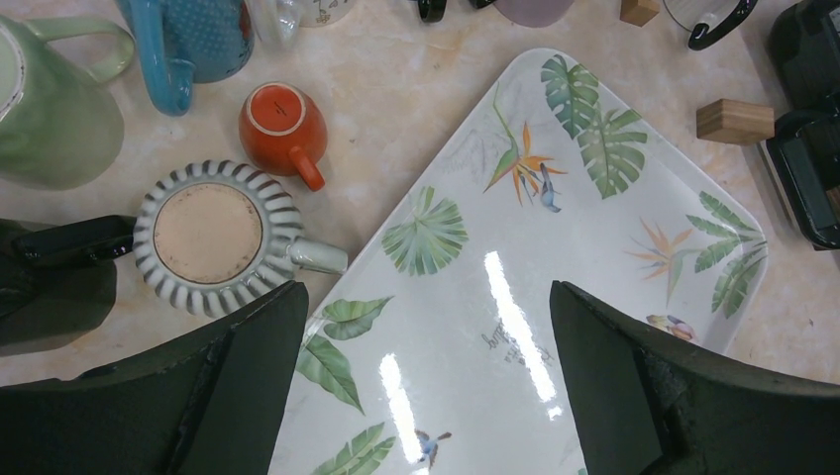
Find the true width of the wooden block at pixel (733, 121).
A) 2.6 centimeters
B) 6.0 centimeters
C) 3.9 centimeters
C
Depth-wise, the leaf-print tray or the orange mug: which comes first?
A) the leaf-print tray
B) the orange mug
B
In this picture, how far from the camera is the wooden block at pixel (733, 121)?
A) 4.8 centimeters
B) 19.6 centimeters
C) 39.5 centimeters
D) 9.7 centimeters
C
